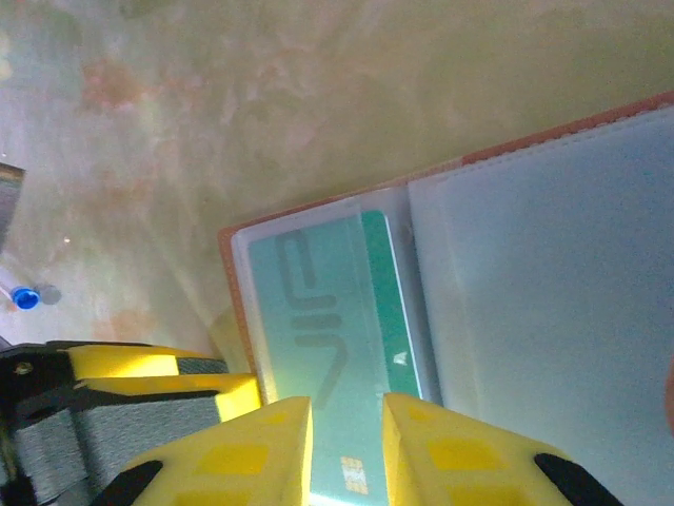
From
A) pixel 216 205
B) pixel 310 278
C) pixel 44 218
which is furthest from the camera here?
pixel 44 218

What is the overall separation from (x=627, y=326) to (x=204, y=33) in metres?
0.168

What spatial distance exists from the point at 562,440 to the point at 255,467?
0.065m

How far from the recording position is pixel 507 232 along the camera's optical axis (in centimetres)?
8.9

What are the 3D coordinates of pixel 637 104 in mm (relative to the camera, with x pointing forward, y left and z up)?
(80, -59, 29)

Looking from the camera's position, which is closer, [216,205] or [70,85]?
[216,205]

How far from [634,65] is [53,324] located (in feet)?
1.224

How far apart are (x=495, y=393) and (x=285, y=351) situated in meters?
0.067

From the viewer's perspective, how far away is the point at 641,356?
0.250 ft

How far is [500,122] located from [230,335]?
0.131 metres

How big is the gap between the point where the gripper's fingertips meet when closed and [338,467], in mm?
45

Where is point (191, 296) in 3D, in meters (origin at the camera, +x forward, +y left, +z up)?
(0.187, 0.068, -0.020)

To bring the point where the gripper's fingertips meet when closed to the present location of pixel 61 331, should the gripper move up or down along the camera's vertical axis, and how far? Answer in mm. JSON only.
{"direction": "down", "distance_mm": 21}

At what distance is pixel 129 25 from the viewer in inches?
7.57

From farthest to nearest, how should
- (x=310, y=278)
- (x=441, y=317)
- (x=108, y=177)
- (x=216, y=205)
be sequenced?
(x=108, y=177)
(x=216, y=205)
(x=310, y=278)
(x=441, y=317)

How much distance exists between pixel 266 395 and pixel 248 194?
0.073m

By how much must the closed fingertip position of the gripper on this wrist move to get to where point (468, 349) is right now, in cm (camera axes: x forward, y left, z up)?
(0.4, -2.9, 1.4)

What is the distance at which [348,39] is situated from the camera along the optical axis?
0.120 meters

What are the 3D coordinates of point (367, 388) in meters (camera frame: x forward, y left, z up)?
(0.115, -0.008, -0.038)

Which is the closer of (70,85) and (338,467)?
(338,467)

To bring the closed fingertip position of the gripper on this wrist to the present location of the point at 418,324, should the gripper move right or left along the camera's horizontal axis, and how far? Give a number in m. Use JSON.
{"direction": "right", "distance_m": 0.018}

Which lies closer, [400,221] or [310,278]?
[400,221]

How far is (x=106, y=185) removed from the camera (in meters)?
0.227

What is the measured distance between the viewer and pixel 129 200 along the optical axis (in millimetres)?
212

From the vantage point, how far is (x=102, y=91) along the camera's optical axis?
0.711 ft

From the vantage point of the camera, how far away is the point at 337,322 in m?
0.119

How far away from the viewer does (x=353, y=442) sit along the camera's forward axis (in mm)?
121
